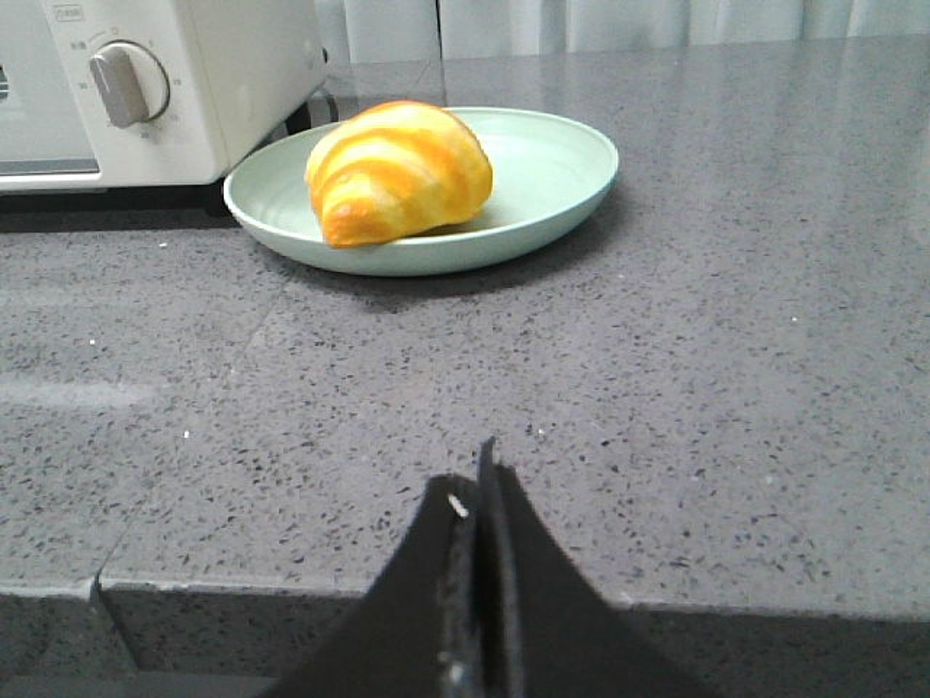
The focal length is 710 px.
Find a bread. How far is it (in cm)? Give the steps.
Position in the image: (401, 170)
Endpoints: (310, 192), (480, 147)
Span in the image = sqrt((480 - 310)^2 + (192 - 147)^2) = 176 px
Actual span: about 7.6 cm
Distance = focal length * actual span / span in the image = 710 * 7.6 / 176 = 30.7 cm
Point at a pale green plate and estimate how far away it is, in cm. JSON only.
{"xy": [554, 163], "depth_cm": 40.0}
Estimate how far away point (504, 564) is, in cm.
8.5
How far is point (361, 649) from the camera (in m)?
0.069
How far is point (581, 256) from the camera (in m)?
0.326
